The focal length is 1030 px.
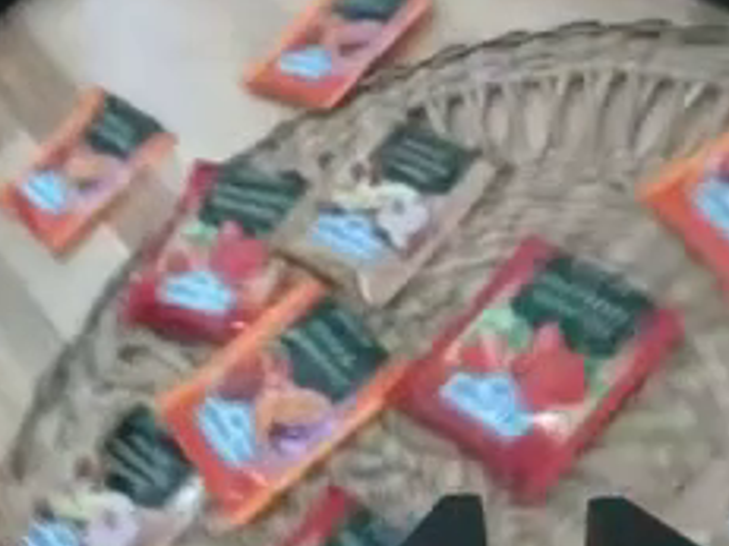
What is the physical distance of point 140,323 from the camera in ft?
1.33

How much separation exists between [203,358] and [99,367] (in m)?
0.05

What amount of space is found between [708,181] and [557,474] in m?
0.11

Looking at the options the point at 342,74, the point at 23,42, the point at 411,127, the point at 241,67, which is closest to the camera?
the point at 411,127

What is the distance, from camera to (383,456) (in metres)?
0.33

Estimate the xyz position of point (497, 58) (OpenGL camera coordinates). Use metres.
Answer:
(0.053, 0.085, -0.414)

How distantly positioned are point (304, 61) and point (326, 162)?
2.50 inches

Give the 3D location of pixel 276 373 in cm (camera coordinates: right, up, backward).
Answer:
(-3.0, -3.5, -35.7)

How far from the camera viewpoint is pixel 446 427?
1.041 feet

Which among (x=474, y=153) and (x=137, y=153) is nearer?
(x=474, y=153)

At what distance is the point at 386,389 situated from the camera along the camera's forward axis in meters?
0.34

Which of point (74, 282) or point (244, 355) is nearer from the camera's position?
point (244, 355)

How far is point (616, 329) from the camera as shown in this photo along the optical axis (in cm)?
31.4

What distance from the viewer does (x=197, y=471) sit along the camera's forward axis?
35.2 cm

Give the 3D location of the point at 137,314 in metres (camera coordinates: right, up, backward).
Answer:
(-0.087, -0.016, -0.403)

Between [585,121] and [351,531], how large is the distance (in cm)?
17.1

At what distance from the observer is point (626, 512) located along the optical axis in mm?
99

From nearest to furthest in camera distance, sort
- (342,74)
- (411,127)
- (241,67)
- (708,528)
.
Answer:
(708,528) → (411,127) → (342,74) → (241,67)

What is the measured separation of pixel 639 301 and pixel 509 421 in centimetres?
5.6

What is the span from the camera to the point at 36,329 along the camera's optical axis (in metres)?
0.44

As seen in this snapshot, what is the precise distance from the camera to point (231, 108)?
18.46 inches

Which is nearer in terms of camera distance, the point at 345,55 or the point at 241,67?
the point at 345,55

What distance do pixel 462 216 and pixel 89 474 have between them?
161mm
